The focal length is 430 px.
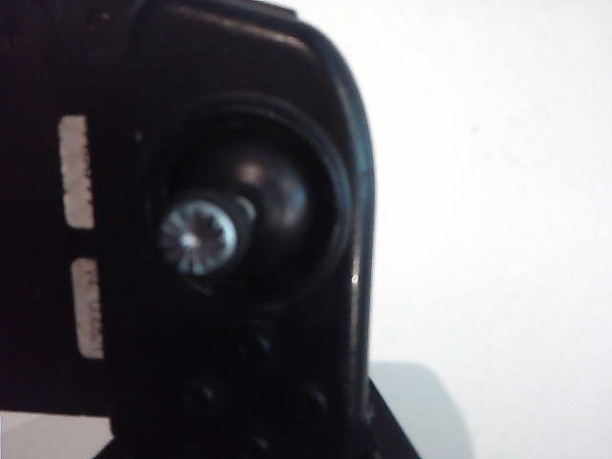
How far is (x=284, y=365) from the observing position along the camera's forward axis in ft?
0.230

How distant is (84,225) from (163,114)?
26mm

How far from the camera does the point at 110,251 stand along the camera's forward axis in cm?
7.0

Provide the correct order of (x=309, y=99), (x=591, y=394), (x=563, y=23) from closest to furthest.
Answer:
(x=309, y=99)
(x=563, y=23)
(x=591, y=394)

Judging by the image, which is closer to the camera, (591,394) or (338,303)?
(338,303)

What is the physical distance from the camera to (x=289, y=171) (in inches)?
2.54

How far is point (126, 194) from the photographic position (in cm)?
6.7

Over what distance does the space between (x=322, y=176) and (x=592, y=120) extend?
0.066m

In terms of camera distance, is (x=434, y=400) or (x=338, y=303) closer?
(x=338, y=303)

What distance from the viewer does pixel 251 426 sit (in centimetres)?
7.2

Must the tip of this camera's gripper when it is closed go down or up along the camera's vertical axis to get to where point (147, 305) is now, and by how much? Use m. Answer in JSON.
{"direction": "up", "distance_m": 0.025}

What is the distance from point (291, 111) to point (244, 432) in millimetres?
52

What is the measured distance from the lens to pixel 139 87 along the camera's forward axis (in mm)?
64

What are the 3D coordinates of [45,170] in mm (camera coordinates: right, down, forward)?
(-46, -10, 76)

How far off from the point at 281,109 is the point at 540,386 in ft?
0.316

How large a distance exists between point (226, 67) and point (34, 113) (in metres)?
0.036

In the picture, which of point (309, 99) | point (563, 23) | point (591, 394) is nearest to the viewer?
point (309, 99)

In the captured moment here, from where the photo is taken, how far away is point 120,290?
0.233 ft

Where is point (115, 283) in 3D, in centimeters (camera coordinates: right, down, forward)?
(-3.2, 0.9, 7.1)

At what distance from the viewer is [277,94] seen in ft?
0.207

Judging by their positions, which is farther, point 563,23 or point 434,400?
point 434,400

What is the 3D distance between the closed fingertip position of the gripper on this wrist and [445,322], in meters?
0.046

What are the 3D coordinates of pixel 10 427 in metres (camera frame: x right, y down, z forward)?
(-0.089, 0.059, 0.127)

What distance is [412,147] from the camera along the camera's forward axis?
0.096 m

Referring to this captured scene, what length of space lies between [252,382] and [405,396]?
59 millimetres

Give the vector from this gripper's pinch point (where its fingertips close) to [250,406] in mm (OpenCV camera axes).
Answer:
(-1, -8, -25)

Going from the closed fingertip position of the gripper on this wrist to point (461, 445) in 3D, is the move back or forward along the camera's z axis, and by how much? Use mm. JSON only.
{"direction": "forward", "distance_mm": 21}
